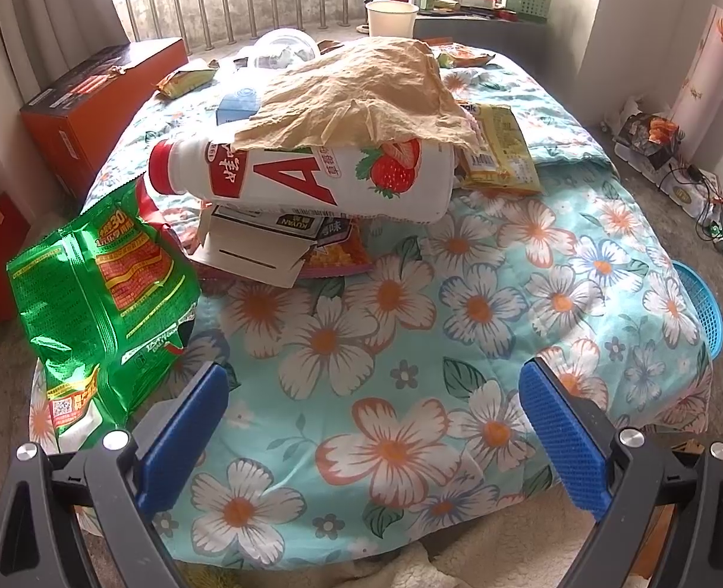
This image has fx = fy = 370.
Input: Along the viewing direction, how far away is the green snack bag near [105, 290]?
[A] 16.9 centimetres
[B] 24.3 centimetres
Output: [B]
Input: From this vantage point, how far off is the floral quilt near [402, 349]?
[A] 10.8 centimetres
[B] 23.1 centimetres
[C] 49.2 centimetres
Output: [B]
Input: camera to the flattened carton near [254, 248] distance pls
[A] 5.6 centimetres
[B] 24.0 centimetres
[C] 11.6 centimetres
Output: [B]
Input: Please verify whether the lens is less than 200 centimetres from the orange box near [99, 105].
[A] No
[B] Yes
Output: [B]
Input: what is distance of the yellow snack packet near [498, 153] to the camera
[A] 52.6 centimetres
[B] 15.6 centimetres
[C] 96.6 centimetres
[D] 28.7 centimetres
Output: [D]
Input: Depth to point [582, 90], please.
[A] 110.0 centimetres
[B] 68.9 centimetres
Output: [A]
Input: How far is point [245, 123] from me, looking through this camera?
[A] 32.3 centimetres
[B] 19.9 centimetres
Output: [B]
